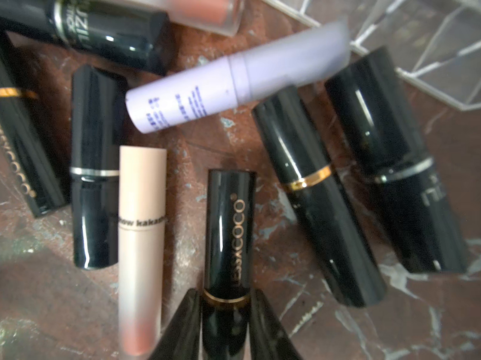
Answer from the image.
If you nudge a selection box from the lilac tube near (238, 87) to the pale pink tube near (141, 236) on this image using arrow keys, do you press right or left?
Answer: left
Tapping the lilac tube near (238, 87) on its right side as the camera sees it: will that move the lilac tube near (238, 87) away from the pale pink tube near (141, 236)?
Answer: no
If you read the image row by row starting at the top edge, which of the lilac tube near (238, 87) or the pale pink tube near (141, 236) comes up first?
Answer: the lilac tube
